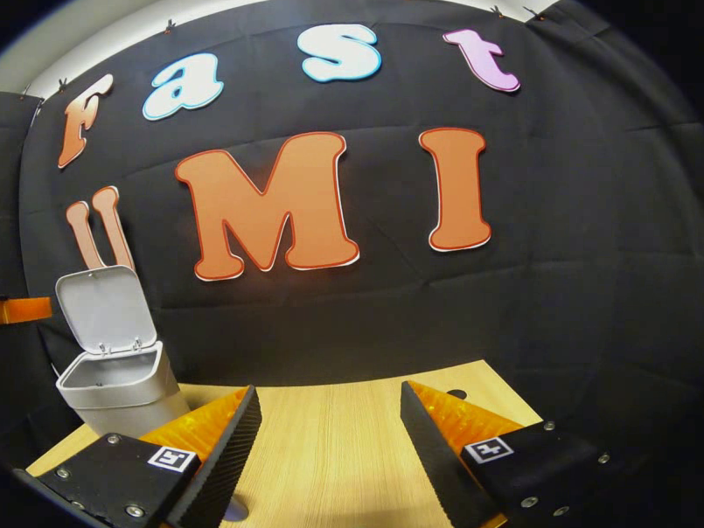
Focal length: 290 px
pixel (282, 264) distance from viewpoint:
0.558 meters
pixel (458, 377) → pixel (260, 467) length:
0.510 meters
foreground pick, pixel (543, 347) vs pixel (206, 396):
pixel (206, 396)
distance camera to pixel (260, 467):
0.344 meters
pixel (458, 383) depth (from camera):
0.592 meters
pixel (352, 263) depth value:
0.577 meters
